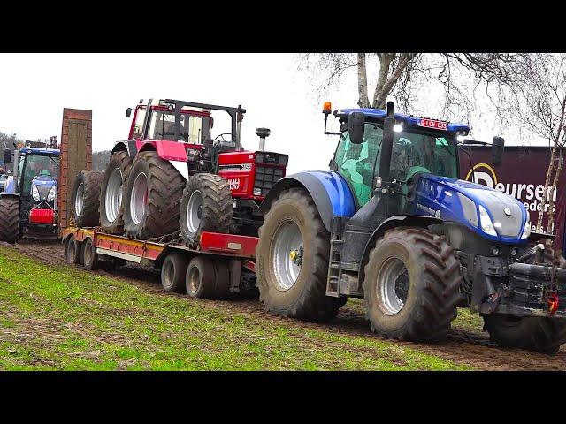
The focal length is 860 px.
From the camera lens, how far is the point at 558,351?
9898 millimetres

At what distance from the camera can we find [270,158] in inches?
528

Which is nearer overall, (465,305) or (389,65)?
(465,305)

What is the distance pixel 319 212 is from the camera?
1038cm

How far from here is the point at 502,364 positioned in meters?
8.21

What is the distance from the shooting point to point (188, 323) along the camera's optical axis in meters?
9.31

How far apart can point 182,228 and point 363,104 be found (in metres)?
7.79

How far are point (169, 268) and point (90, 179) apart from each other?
4360 millimetres

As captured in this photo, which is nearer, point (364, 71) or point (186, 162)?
point (186, 162)

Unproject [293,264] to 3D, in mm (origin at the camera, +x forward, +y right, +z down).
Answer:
(11219, 132, 684)

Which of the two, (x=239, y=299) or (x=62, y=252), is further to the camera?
(x=62, y=252)

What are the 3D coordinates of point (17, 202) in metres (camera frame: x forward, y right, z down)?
(21.30, -6.55, -0.23)

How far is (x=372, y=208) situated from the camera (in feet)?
33.0

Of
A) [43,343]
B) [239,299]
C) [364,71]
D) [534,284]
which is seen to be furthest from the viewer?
[364,71]

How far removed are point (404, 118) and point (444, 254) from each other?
2116 millimetres

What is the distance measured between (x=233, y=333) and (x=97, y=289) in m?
4.08

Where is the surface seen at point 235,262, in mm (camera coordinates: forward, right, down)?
(12859, -705, 757)

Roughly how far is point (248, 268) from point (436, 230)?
4.02 meters

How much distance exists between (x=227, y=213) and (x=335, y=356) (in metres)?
5.31

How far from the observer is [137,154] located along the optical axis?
49.2 feet

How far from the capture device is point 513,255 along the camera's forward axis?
9.20m

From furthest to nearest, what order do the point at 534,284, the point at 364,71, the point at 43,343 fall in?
the point at 364,71 > the point at 534,284 > the point at 43,343

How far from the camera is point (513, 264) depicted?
29.0 feet
